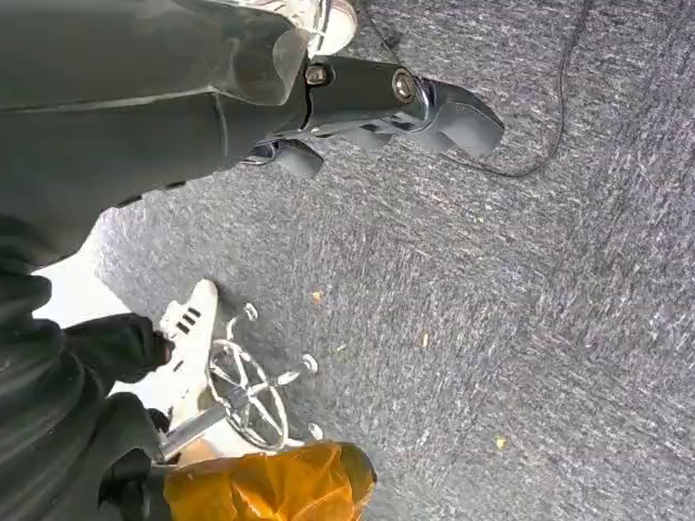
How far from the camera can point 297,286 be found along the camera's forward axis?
110.9 centimetres

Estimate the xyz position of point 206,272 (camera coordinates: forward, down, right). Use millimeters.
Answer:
(1374, 36, -403)

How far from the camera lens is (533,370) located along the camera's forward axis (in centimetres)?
76.0

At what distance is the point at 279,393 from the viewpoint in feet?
4.412

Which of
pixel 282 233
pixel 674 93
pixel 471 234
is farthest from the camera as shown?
pixel 282 233

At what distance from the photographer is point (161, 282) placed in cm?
160.5

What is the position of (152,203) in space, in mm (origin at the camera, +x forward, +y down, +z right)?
(1441, -172, -585)

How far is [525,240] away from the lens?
2.271 feet

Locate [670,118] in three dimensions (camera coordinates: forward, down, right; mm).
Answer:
(521, -163, 371)

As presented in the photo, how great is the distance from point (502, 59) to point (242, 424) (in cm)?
123.1

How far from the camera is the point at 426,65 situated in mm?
699

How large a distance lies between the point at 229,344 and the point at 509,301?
34.63 inches

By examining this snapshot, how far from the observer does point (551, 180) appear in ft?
2.087

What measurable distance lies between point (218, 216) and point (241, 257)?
0.120m

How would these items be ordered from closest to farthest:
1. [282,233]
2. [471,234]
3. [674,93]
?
[674,93]
[471,234]
[282,233]

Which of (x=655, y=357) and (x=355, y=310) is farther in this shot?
(x=355, y=310)

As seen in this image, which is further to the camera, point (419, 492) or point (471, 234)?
point (419, 492)

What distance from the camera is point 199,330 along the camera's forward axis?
1361mm

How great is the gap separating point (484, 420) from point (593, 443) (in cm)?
19.4

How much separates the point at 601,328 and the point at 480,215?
0.788ft

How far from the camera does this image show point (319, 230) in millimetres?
985

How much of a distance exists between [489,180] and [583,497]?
570 mm

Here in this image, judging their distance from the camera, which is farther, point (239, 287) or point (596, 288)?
point (239, 287)
